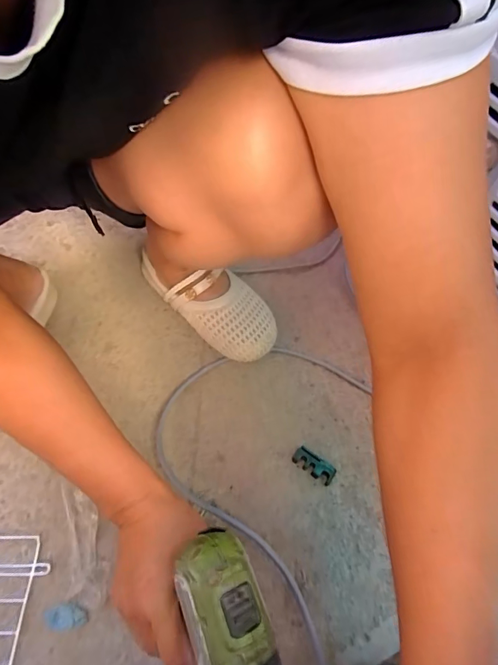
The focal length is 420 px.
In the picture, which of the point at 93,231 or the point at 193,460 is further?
the point at 93,231

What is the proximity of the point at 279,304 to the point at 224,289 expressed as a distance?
112 millimetres

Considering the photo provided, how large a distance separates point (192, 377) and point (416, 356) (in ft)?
1.223

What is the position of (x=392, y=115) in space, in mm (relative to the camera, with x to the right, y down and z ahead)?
(60, -90, 174)

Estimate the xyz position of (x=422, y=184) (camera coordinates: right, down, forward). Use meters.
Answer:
(0.077, -0.065, 0.185)

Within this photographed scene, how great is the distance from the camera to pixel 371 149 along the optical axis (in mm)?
181

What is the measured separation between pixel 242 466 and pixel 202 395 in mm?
104

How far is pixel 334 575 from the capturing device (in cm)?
45.7

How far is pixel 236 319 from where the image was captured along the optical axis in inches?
22.07

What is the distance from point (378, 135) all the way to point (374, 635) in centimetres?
47.2

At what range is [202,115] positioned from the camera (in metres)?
0.214

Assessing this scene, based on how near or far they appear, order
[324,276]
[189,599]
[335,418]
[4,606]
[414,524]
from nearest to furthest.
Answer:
[414,524], [189,599], [4,606], [335,418], [324,276]

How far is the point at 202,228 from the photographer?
25.9 centimetres

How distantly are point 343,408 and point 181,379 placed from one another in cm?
22.0

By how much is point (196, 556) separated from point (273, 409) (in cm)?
28.8

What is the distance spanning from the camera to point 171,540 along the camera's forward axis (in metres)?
0.329

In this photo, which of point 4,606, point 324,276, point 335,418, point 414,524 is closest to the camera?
point 414,524

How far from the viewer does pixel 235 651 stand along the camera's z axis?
0.833 ft

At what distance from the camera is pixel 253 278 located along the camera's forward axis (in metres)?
0.680

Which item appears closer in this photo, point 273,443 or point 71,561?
point 71,561

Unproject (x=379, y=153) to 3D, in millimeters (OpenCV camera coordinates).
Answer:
(56, -77, 180)

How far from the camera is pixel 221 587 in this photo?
0.874ft

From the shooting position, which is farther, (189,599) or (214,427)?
(214,427)
